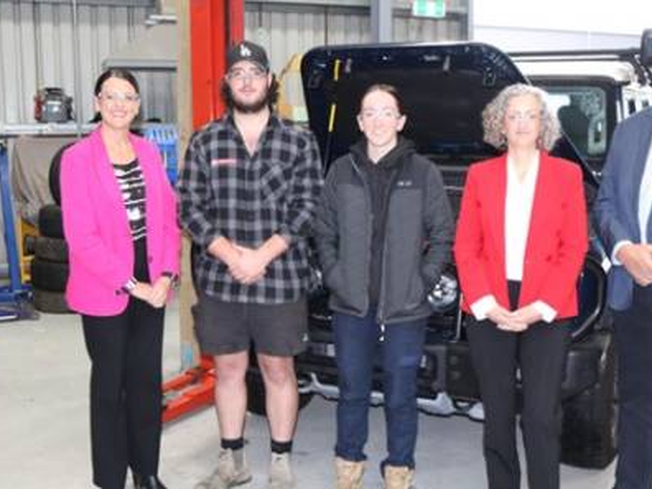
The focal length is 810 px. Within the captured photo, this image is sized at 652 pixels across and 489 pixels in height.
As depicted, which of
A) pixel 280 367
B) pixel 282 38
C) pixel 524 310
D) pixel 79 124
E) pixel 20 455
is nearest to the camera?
pixel 524 310

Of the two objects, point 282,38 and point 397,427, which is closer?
point 397,427

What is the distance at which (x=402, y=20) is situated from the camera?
376 inches

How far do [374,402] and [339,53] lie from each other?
4.57 feet

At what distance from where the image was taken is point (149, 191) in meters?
2.79

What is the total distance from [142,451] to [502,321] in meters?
1.38

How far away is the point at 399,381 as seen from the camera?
9.20 ft

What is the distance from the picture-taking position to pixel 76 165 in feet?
8.85

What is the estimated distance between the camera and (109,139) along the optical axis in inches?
109

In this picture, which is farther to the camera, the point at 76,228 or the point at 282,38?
the point at 282,38

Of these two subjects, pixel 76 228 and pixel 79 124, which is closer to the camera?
pixel 76 228

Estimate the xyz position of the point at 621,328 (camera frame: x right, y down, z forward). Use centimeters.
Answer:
(97, 28, 264)

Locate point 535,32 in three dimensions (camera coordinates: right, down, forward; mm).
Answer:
(3399, -3438, 12991)

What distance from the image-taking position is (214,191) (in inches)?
113

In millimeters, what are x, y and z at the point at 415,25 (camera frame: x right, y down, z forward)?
(1075, -2621, 9656)

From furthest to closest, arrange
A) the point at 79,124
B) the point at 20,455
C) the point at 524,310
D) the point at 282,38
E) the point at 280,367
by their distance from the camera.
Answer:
the point at 282,38, the point at 79,124, the point at 20,455, the point at 280,367, the point at 524,310

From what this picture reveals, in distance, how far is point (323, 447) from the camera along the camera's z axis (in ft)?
11.9

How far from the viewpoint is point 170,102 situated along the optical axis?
8649 millimetres

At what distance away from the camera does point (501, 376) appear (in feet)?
8.58

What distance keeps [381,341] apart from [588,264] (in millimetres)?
824

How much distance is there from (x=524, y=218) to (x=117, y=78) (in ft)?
4.71

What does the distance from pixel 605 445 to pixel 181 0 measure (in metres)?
2.89

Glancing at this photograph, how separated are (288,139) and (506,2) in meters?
9.90
